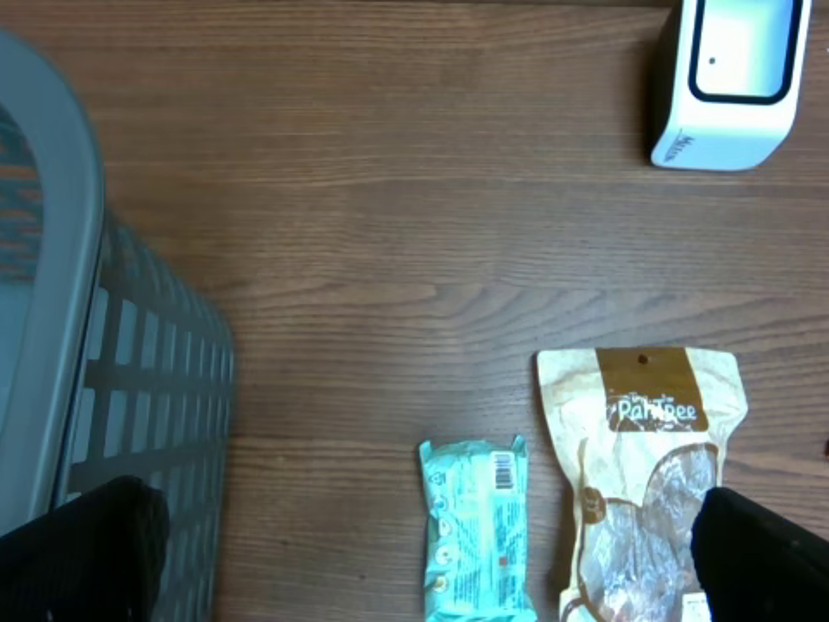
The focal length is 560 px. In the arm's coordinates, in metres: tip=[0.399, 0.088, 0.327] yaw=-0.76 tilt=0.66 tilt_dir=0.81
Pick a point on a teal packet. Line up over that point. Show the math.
Teal packet: pixel (475, 472)
Spot straight below the gripper: (424, 448)
Offset right in the picture ≈ 0.035 m
Offset up in the picture ≈ -0.016 m
Picture right, in the arm's axes = (cos(yaw), sin(yaw)) = (cos(-0.76), sin(-0.76)) = (0.725, -0.689)
Picture up, in the arm's axes = (-sin(yaw), cos(yaw)) = (0.689, 0.725)
Move = offset right × picture right + offset up × picture up = 0.035 × (0.725, -0.689) + (-0.016) × (0.689, 0.725) = (0.014, -0.036) m
Target = tip + move = (0.399, 0.088) + (0.014, -0.036) = (0.413, 0.052) m
Length of the move = √(0.014² + (-0.036)²) = 0.039 m
Lined up before the move (within 0.02 m)? 0.039 ≥ 0.02, so no
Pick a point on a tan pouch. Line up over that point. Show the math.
Tan pouch: pixel (643, 405)
Spot straight below the gripper: (424, 448)
Offset right in the picture ≈ 0.151 m
Offset up in the picture ≈ 0.031 m
Picture right, in the arm's axes = (cos(yaw), sin(yaw)) = (cos(-0.76), sin(-0.76)) = (0.725, -0.689)
Picture up, in the arm's axes = (-sin(yaw), cos(yaw)) = (0.689, 0.725)
Move = offset right × picture right + offset up × picture up = 0.151 × (0.725, -0.689) + 0.031 × (0.689, 0.725) = (0.131, -0.082) m
Target = tip + move = (0.399, 0.088) + (0.131, -0.082) = (0.530, 0.006) m
Length of the move = √(0.131² + (-0.082)²) = 0.155 m
Lined up before the move (within 0.02 m)? 0.155 ≥ 0.02, so no
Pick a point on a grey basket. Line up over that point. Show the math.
Grey basket: pixel (52, 356)
Spot straight below the gripper: (424, 448)
Offset right in the picture ≈ -0.088 m
Offset up in the picture ≈ 0.030 m
Picture right, in the arm's axes = (cos(yaw), sin(yaw)) = (cos(-0.76), sin(-0.76)) = (0.725, -0.689)
Picture up, in the arm's axes = (-sin(yaw), cos(yaw)) = (0.689, 0.725)
Move = offset right × picture right + offset up × picture up = -0.088 × (0.725, -0.689) + 0.030 × (0.689, 0.725) = (-0.043, 0.082) m
Target = tip + move = (0.399, 0.088) + (-0.043, 0.082) = (0.356, 0.170) m
Length of the move = √((-0.043)² + 0.082²) = 0.093 m
Lined up before the move (within 0.02 m)? 0.093 ≥ 0.02, so no
